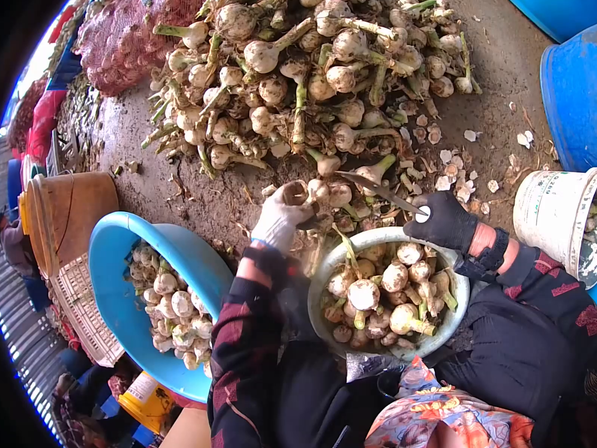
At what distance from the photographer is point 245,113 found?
1.320ft

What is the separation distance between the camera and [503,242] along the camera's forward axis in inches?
8.11

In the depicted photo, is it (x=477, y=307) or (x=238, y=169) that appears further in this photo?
(x=238, y=169)

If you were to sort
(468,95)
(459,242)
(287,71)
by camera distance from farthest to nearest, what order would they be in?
1. (468,95)
2. (287,71)
3. (459,242)

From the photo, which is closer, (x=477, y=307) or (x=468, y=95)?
(x=477, y=307)

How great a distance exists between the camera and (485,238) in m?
0.220

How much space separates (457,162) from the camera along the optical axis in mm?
397

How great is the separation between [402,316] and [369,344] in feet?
0.443

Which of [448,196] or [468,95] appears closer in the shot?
[448,196]

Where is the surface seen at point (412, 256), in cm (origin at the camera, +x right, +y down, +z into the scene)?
(20.5, 6.0, 37.8)

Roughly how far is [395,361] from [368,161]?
0.431 meters

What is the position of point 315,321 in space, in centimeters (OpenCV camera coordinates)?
(2.8, 19.4, 43.1)

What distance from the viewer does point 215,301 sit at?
36.3 cm

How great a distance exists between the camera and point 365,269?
16.47 inches

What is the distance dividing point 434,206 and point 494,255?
0.356 ft

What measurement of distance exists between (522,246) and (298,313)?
45.4 cm

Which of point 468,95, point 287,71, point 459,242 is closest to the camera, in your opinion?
point 459,242

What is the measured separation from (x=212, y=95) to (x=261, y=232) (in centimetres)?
25.4

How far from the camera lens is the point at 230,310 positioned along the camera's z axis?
0.998ft

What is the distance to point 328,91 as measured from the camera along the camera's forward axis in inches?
12.21

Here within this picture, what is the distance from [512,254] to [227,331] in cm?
40.2

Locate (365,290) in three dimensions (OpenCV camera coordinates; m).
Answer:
(0.109, 0.112, 0.361)

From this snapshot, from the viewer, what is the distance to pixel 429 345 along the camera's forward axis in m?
0.403
